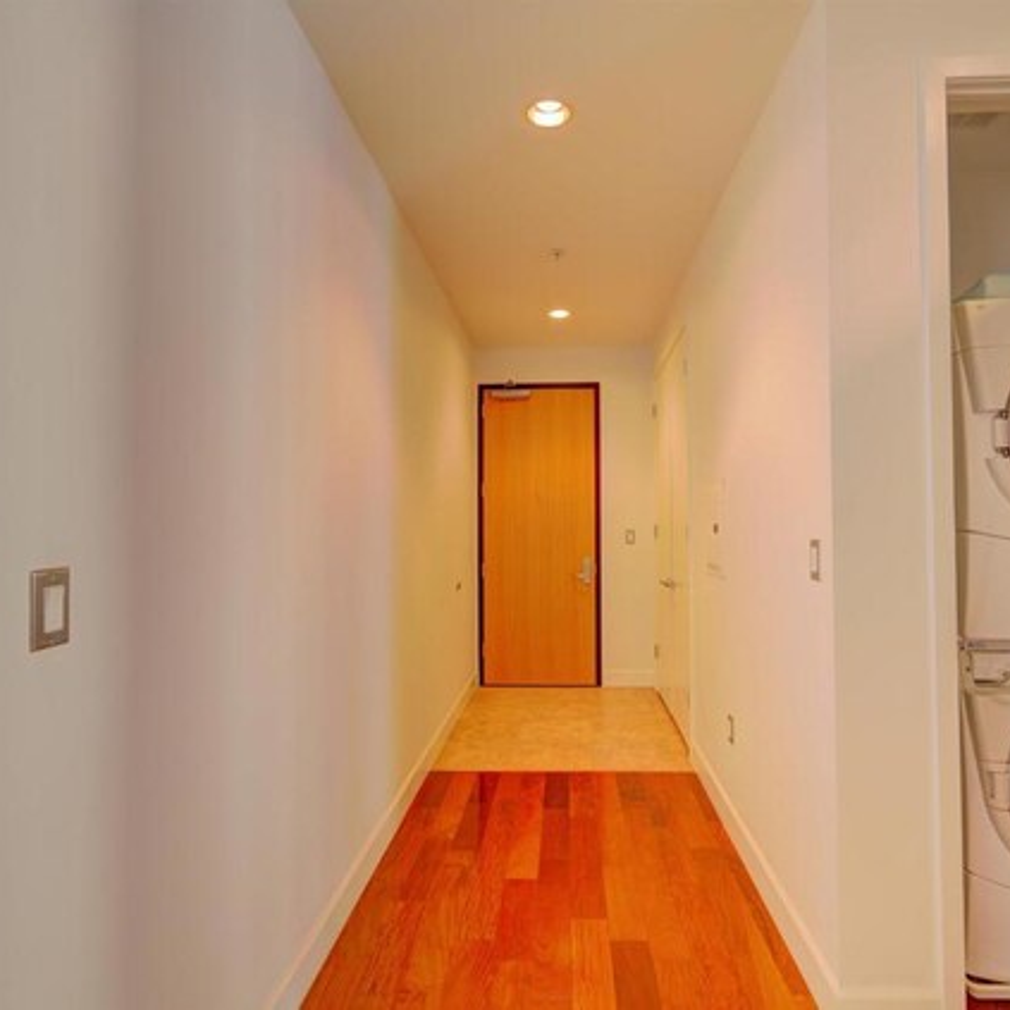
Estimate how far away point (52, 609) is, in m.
0.999
